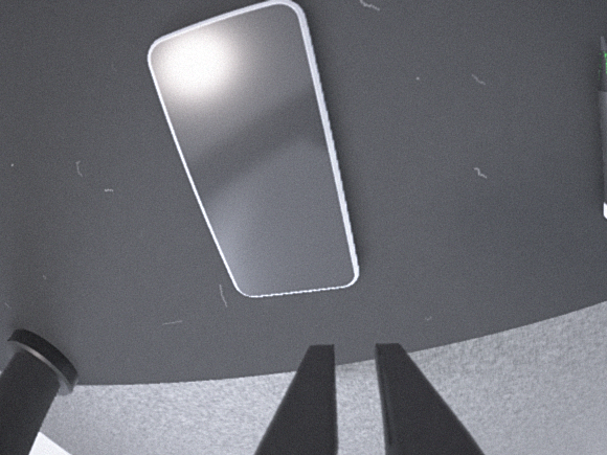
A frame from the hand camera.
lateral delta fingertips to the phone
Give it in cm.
3.5 to the left

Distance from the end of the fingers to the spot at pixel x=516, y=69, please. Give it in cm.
13.4

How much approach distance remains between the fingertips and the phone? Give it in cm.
8.7

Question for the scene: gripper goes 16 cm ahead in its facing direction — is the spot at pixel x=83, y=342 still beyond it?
no

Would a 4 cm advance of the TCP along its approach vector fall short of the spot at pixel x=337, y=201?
yes

